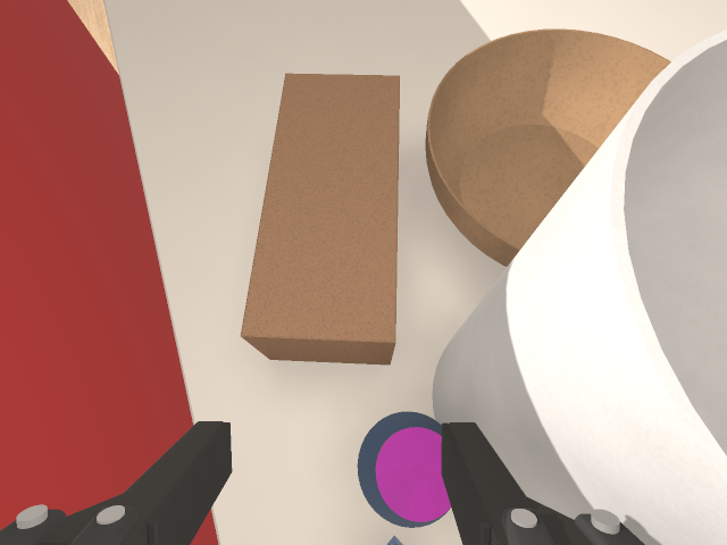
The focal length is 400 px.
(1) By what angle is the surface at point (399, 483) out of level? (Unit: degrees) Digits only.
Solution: 0
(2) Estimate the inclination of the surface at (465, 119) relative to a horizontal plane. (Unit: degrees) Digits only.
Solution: 47
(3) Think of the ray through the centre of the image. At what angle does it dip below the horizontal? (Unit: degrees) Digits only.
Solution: 67
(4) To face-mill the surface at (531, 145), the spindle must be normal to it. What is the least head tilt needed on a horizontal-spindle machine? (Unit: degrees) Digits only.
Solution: 90
